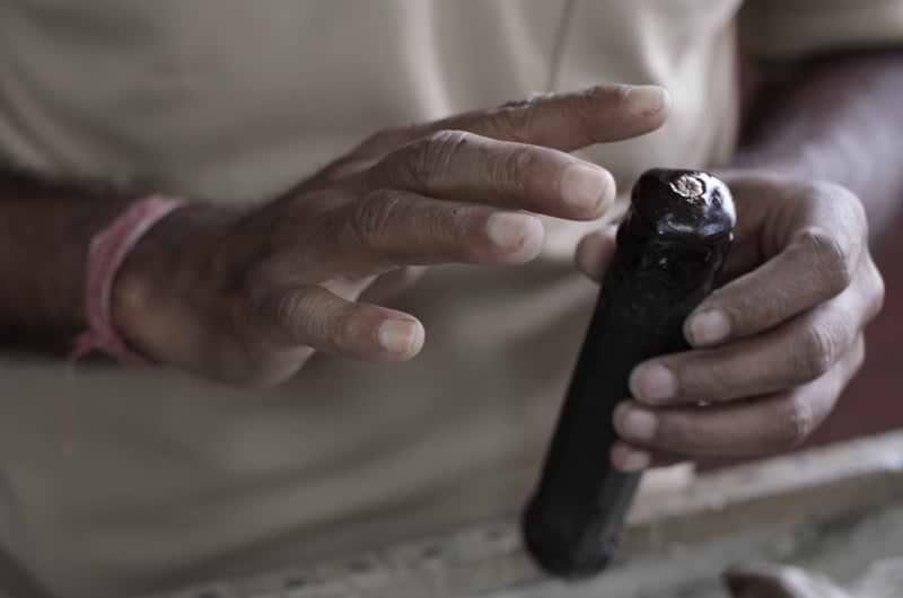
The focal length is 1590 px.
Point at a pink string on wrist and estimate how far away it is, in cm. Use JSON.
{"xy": [105, 274], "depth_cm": 51.7}
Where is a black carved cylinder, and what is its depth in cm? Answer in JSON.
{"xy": [611, 349], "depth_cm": 45.3}
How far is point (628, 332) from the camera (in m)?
0.446
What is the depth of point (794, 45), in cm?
69.3
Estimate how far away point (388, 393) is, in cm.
59.8
